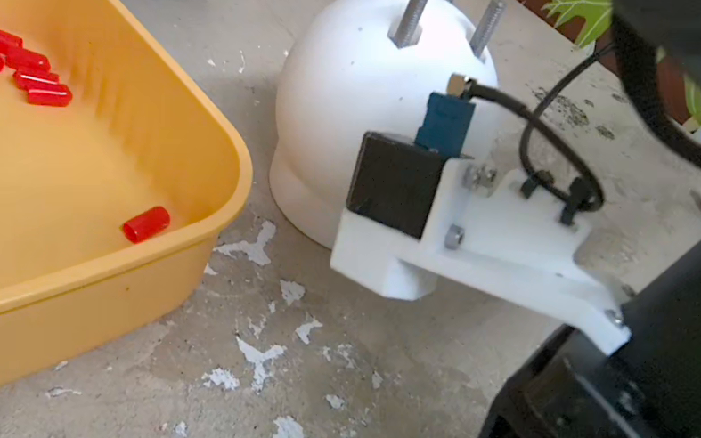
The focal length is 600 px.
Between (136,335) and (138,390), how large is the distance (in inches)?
0.99

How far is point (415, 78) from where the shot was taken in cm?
27.6

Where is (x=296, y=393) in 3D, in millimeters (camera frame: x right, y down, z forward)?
(-25, 72, 259)

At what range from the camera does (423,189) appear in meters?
0.18

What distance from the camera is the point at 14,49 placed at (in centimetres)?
33.2

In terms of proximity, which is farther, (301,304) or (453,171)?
(301,304)

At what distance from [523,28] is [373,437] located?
0.57 m

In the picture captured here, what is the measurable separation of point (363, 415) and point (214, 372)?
0.07m

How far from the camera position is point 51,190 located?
0.924 feet

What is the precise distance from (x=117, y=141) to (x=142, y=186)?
31 mm

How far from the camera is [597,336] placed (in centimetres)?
15.8

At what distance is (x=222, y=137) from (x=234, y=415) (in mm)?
111

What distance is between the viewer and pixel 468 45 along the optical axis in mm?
295

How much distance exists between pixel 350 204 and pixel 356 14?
12.9 cm

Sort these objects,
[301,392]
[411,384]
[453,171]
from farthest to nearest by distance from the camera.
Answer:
1. [411,384]
2. [301,392]
3. [453,171]

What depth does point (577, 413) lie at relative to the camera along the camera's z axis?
13.8 centimetres

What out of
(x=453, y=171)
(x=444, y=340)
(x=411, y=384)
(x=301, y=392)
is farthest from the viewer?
(x=444, y=340)

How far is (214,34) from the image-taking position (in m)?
0.45

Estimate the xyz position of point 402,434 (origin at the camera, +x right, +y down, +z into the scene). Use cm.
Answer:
(2.2, 9.0, 26.6)

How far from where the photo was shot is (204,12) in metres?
0.47

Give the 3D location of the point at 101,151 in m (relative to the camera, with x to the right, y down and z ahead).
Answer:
(-0.134, -0.033, 0.313)

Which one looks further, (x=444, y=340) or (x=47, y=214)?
(x=444, y=340)
